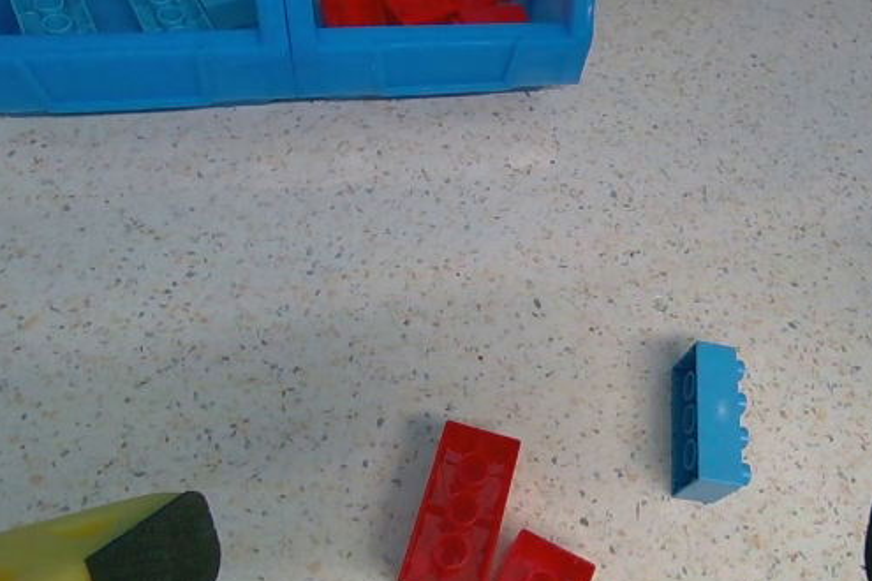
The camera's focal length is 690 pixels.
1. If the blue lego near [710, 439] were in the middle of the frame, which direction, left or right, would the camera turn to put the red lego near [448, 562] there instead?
left
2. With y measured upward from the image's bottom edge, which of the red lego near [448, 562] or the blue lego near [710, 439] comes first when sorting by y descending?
the blue lego
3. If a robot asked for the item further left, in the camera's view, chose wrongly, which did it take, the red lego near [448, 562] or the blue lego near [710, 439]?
the blue lego
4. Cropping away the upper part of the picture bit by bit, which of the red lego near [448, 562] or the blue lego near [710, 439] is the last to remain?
the red lego
